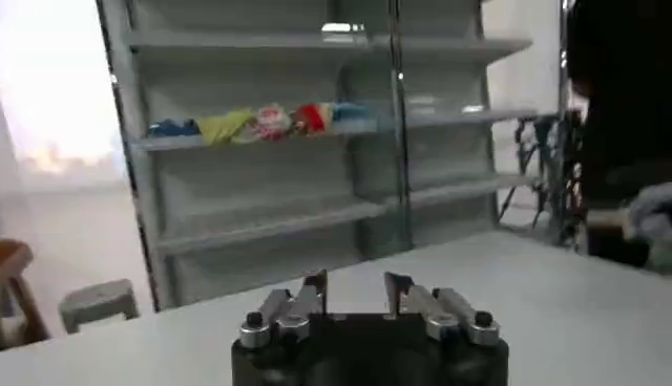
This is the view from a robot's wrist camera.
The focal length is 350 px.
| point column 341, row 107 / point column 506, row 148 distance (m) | 1.30 |
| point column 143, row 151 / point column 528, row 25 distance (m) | 2.42 |
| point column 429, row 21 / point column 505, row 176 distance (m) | 0.92 |
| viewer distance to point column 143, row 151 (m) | 1.25 |
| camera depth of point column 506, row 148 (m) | 2.17 |
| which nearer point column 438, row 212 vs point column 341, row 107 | point column 341, row 107 |
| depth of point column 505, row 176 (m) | 1.92 |
